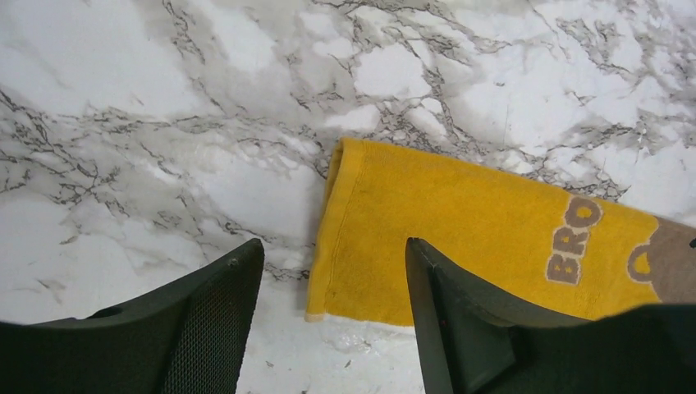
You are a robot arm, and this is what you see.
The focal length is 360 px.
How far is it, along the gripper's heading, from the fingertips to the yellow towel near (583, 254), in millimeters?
75
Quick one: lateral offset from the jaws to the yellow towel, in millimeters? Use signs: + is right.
+207
